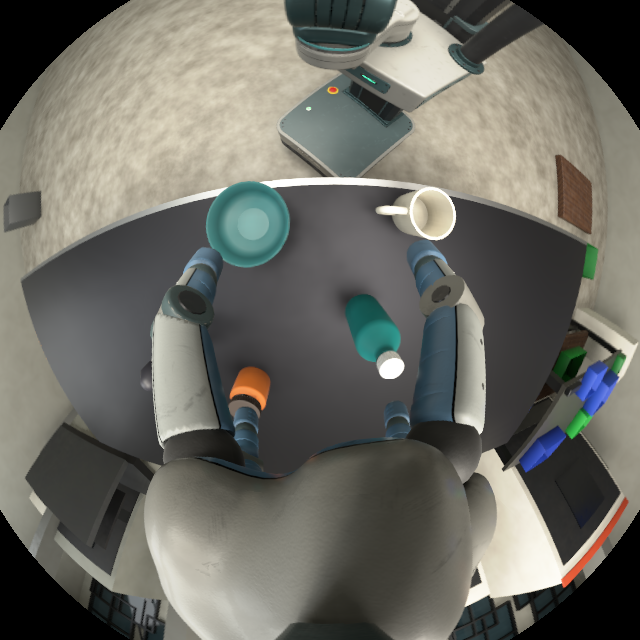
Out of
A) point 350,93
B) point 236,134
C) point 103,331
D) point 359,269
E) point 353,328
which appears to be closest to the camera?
point 353,328

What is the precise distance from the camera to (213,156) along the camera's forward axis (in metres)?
0.916

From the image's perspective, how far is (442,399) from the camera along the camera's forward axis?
4.8 cm

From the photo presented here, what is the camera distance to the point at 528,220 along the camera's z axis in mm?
323

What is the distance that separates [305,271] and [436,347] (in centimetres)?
33.3

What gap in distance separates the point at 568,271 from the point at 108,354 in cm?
140.6

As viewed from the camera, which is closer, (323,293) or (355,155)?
(323,293)

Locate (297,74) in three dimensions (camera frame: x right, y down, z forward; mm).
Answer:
(-127, -1391, 711)

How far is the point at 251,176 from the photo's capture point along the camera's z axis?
988mm

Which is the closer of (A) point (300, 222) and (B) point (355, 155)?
(A) point (300, 222)

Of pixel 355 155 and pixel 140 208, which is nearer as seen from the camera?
pixel 355 155

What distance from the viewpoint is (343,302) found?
1.313 ft

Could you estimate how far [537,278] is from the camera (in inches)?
15.00

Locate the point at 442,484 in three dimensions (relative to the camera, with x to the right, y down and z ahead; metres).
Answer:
(0.018, 0.024, 0.023)

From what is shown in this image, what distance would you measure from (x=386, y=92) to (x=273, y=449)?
918 millimetres

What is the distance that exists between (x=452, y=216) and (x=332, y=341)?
30.7cm

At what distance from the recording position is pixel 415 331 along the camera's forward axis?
0.430m

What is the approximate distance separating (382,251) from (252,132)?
44.72 inches

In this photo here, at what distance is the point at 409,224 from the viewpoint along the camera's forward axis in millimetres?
278

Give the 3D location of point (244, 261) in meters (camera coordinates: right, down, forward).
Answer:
(-0.117, -0.090, 0.325)

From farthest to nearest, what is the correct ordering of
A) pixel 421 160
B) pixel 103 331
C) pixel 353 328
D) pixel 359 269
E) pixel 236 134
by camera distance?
pixel 421 160 → pixel 236 134 → pixel 103 331 → pixel 359 269 → pixel 353 328

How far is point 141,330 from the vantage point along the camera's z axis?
41.2cm

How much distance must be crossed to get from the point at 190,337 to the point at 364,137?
1053mm
